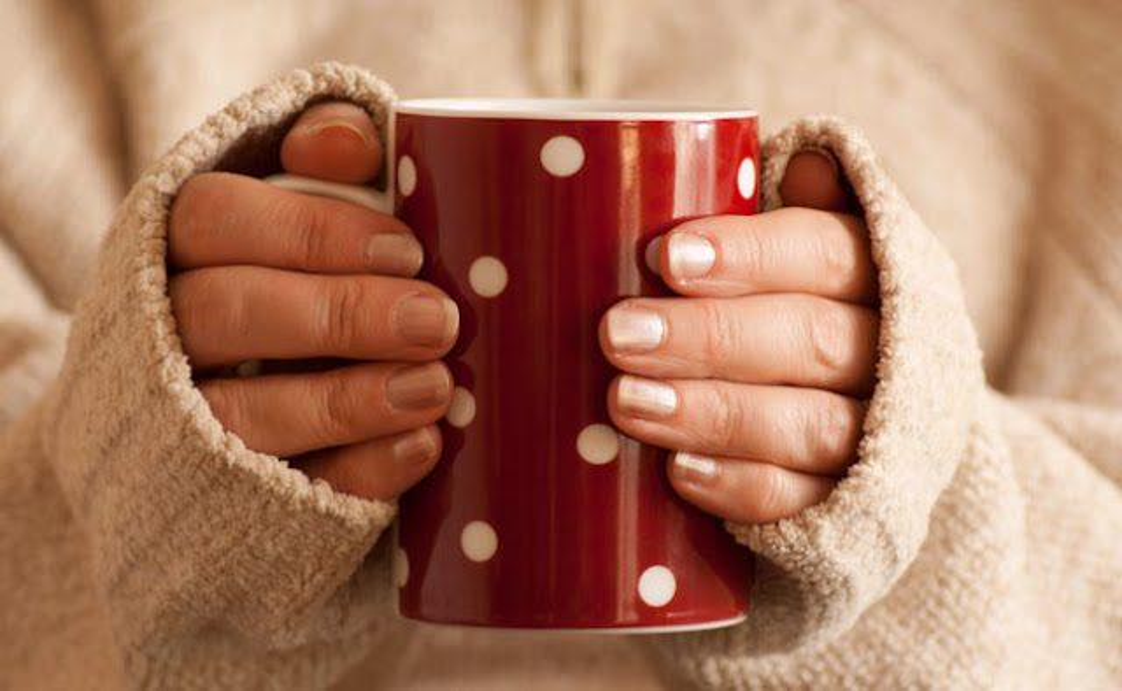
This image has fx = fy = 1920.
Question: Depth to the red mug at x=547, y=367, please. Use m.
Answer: Close to 0.412 meters.

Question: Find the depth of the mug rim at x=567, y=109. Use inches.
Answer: I'd estimate 18.1 inches.

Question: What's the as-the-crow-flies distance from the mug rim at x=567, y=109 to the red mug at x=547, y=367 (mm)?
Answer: Somewhere around 78 millimeters.

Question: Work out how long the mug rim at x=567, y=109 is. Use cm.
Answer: Maybe 8.6 centimeters.

